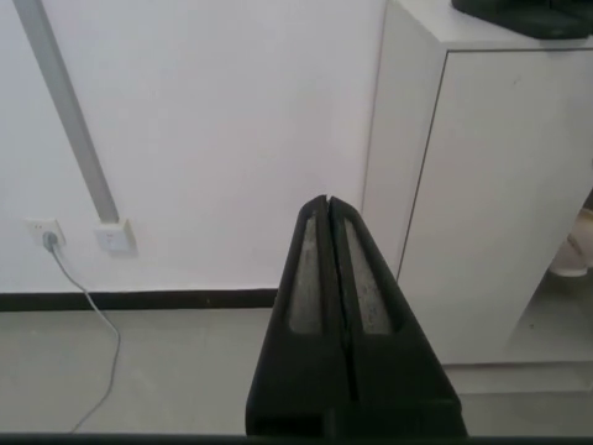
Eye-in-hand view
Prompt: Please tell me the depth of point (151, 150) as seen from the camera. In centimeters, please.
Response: 78.3 centimeters

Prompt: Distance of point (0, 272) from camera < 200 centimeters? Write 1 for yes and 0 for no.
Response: 1

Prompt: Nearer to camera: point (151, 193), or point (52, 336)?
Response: point (151, 193)

